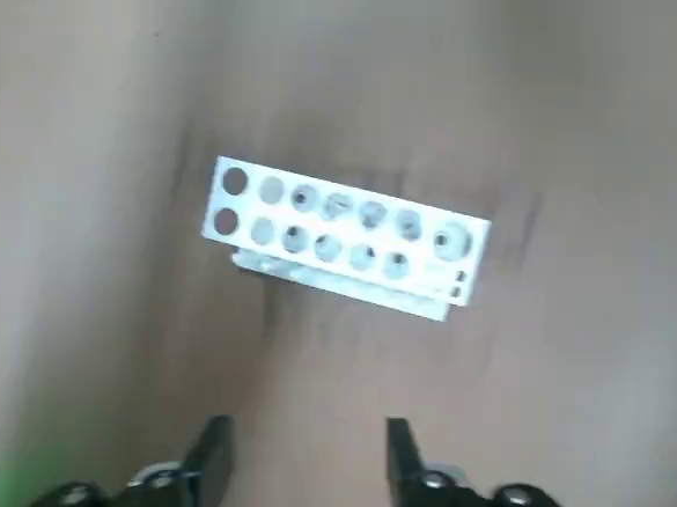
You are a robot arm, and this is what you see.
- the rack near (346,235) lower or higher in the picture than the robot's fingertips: higher
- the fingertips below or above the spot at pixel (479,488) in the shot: above
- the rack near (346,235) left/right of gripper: right
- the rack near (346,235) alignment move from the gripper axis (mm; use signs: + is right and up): (16, 64)
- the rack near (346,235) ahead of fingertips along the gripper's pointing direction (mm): 214
